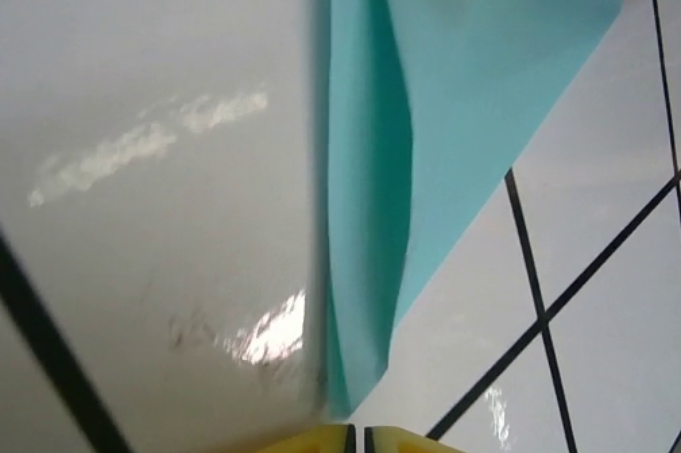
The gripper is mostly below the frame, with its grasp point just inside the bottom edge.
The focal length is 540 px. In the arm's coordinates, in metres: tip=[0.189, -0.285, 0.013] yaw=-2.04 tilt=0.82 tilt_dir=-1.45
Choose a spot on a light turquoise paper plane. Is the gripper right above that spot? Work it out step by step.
Light turquoise paper plane: pixel (461, 35)
Where the gripper would land: (341, 440)
Error right in the image ≈ 0.030 m
Error up in the image ≈ 0.079 m
Image right, in the arm's axes = (cos(yaw), sin(yaw)) = (cos(-2.04), sin(-2.04)) = (-0.452, -0.892)
Image up, in the arm's axes = (-sin(yaw), cos(yaw)) = (0.892, -0.452)
Move = error right × image right + error up × image up = 0.030 × (-0.452, -0.892) + 0.079 × (0.892, -0.452) = (0.057, -0.062) m
New position = tip + move = (0.189, -0.285) + (0.057, -0.062) = (0.246, -0.347) m
Distance to move = √(0.057² + (-0.062)²) = 0.084 m
Lined up (within 0.02 m)? 0.084 ≥ 0.02, so no
